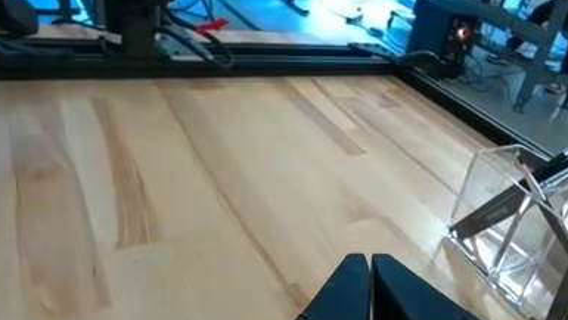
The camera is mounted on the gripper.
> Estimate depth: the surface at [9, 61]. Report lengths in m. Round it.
0.51 meters from the camera.
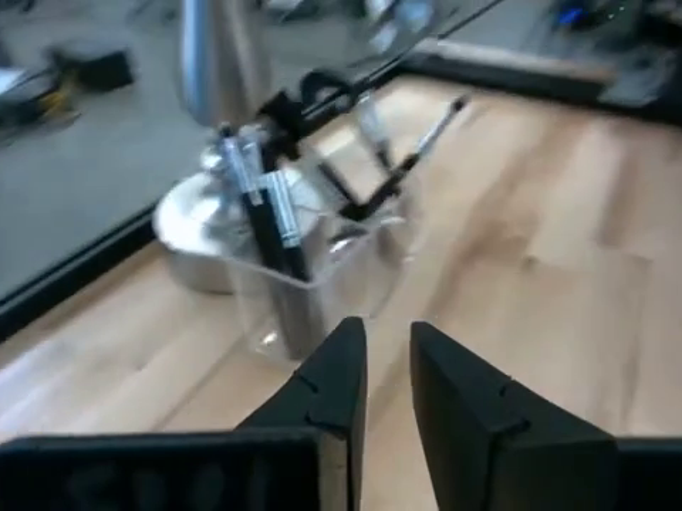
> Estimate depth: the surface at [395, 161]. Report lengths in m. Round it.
0.48 meters from the camera.
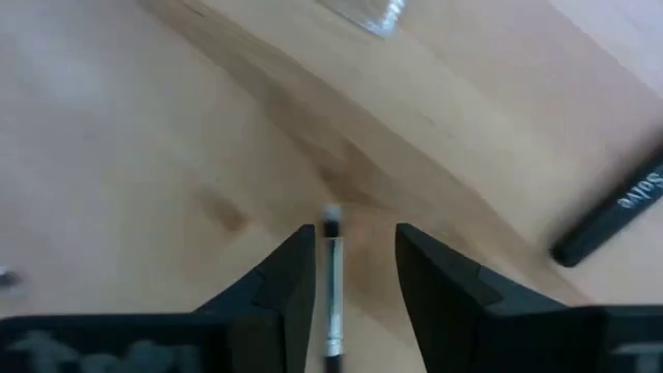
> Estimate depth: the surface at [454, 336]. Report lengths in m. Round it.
0.07 meters from the camera.
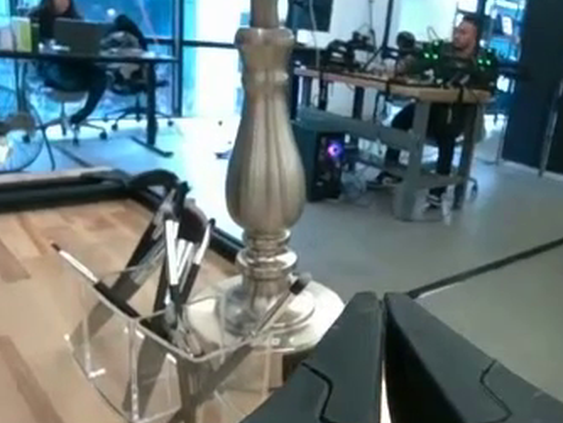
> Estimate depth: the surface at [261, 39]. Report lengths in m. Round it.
0.37 meters from the camera.
